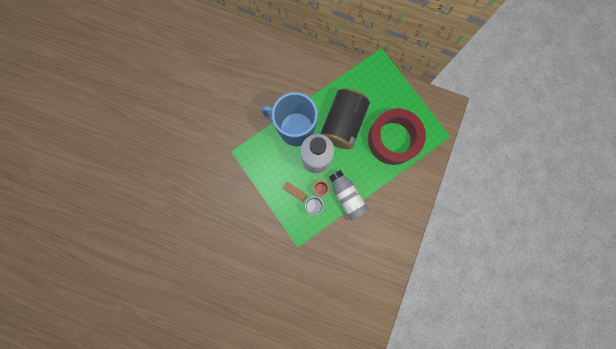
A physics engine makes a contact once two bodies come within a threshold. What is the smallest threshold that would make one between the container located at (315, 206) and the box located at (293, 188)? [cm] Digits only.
0.7
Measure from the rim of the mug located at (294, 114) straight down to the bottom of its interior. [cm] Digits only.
10.8
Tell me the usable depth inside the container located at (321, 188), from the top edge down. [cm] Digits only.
2.8
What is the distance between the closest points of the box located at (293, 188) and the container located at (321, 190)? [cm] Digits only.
1.5
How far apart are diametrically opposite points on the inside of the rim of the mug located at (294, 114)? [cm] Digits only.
7.8
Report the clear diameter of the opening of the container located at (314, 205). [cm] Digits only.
3.5
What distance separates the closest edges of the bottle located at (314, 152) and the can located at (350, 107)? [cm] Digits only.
0.9
